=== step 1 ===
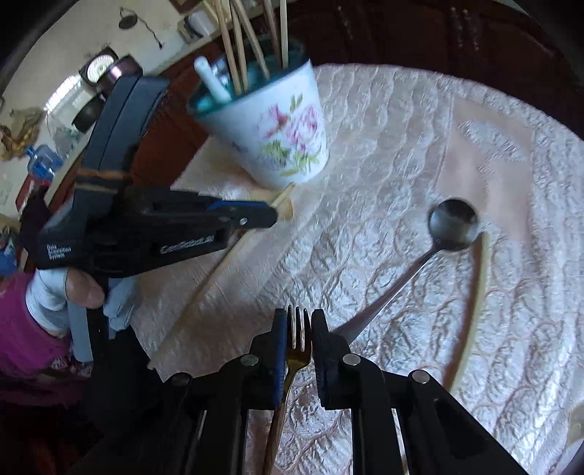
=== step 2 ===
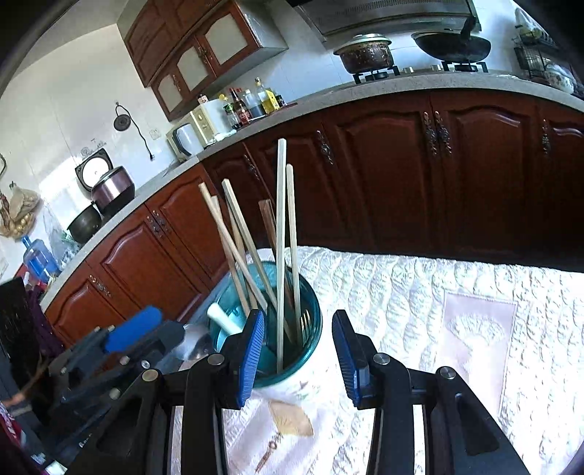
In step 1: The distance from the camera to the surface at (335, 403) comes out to 6.7 cm.
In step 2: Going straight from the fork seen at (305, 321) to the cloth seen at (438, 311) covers 16.3 cm.
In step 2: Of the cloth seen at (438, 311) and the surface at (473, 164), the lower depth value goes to the cloth seen at (438, 311).
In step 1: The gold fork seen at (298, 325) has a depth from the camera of 11.7 cm.
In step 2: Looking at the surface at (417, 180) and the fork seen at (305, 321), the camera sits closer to the fork seen at (305, 321).
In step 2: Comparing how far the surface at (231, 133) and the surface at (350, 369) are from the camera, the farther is the surface at (231, 133).
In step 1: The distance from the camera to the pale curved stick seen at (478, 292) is 9.7 cm.
